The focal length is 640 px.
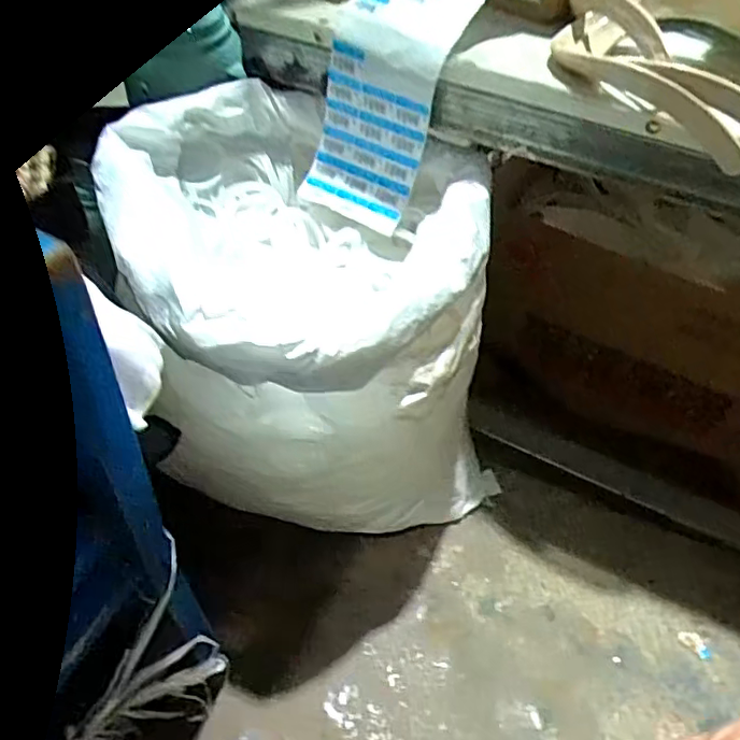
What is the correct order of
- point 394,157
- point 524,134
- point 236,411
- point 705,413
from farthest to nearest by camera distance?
point 705,413 > point 394,157 > point 524,134 > point 236,411

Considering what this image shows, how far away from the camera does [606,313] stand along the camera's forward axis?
0.95 meters

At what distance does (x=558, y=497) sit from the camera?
81.4 cm

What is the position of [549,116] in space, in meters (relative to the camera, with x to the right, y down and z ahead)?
(0.156, -0.220, 0.556)

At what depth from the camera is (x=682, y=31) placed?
62.0 cm

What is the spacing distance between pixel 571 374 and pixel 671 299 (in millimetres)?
186

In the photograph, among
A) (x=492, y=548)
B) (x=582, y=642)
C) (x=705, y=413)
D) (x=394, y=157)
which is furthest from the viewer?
(x=705, y=413)

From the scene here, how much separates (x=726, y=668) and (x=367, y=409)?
19.43 inches

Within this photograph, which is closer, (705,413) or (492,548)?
(492,548)

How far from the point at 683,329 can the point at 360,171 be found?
53.0 centimetres

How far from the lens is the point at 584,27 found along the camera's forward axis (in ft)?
1.88

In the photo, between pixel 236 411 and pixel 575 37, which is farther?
pixel 575 37

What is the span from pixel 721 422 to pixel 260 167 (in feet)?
2.41

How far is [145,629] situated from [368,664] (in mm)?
291

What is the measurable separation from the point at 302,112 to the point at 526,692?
2.114 feet

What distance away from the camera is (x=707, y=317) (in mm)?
885

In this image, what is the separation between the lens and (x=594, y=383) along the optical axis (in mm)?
993

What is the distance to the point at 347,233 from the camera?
2.125 ft

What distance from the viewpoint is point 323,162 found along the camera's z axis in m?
0.67

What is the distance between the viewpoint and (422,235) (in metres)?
0.63

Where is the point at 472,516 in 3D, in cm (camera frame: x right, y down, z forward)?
(12.8, 18.3, 79.7)

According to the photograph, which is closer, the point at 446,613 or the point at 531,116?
the point at 531,116

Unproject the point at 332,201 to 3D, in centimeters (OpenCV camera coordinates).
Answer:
(-3.8, -17.5, 66.4)
